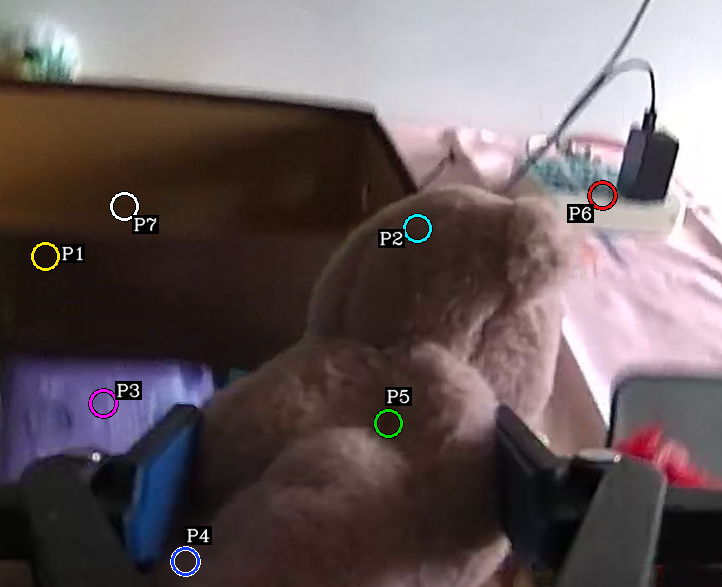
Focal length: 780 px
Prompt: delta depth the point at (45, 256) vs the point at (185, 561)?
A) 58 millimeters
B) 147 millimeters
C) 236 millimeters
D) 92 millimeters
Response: C

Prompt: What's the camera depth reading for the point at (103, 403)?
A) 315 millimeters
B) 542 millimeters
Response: A

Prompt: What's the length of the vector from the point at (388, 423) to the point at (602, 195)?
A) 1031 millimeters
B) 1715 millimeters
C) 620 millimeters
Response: C

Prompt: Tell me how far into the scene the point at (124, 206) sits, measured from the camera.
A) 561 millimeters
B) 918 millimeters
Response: A

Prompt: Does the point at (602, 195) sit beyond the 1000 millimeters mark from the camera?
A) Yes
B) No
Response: B

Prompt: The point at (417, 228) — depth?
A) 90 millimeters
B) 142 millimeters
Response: B

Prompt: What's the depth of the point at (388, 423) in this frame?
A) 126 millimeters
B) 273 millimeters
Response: A

